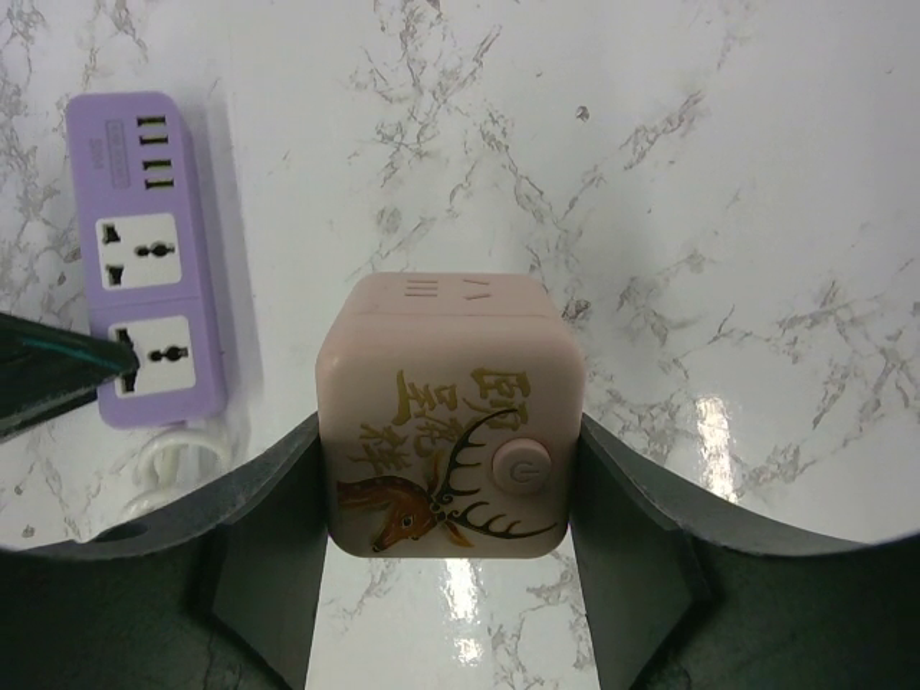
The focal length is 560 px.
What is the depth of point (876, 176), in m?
0.202
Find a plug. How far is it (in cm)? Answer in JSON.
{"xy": [449, 417], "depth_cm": 11.6}
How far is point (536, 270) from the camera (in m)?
0.239
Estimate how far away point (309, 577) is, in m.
0.117
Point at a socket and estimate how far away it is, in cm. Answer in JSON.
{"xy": [151, 259], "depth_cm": 26.2}
